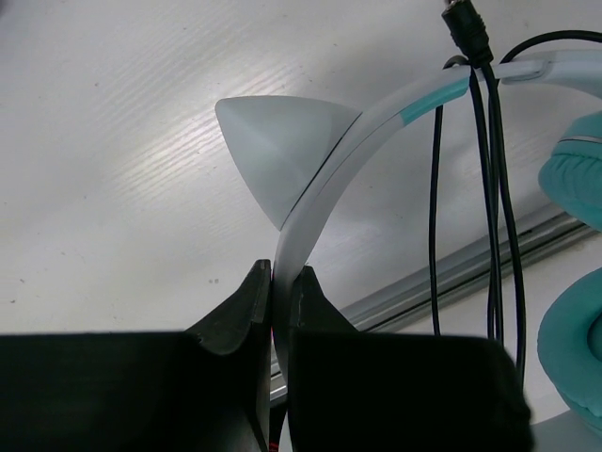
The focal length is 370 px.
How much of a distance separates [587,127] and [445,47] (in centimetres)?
16.5

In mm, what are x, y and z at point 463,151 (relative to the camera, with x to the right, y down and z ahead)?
(127, -61, 288)

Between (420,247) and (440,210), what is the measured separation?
0.116ft

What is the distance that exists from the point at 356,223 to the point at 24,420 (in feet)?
0.947

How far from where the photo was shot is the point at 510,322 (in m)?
0.330

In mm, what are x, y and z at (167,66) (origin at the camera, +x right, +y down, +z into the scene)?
(-97, -119, 267)

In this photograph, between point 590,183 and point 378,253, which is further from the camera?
point 378,253

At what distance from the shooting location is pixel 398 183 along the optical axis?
0.974ft

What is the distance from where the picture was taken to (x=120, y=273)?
1.070 ft

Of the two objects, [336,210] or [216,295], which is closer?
[336,210]

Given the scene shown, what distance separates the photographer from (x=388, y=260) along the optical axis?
1.054 feet

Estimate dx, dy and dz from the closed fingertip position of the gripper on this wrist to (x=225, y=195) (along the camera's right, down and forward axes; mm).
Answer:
(-56, -44, 152)

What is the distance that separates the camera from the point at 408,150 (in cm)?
28.8

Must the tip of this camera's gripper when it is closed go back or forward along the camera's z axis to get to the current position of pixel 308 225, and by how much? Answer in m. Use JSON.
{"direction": "back", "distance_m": 0.030}

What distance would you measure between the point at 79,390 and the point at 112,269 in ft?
1.083

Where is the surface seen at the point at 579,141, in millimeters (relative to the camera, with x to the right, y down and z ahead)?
(97, -30, 127)

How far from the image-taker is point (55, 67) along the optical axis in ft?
0.879

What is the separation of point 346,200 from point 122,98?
18.9 centimetres

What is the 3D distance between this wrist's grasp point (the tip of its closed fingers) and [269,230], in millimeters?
164

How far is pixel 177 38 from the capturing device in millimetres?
261

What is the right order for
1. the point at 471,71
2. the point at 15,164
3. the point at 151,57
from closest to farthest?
the point at 471,71, the point at 151,57, the point at 15,164

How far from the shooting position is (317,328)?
0.267 ft

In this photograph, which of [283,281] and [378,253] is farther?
[378,253]

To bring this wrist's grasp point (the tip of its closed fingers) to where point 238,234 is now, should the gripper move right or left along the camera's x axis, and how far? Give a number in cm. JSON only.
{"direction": "left", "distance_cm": 4.7}

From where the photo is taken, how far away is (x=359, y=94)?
0.274 m

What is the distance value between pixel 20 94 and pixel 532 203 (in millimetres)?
411

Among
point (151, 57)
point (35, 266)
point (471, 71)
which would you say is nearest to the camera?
point (471, 71)
